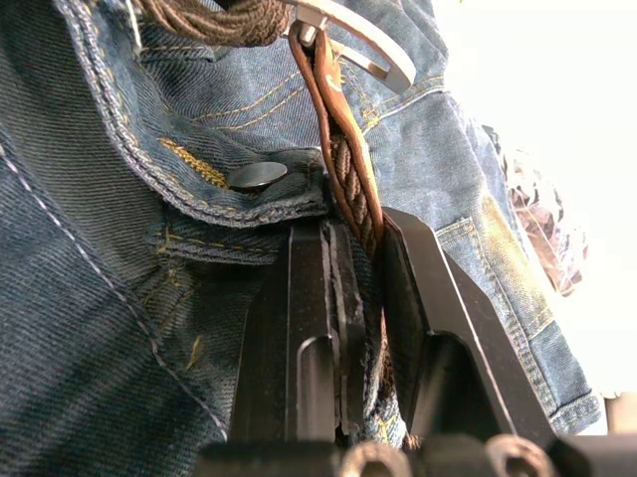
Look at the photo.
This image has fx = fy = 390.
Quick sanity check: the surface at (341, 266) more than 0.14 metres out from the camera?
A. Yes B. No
B.
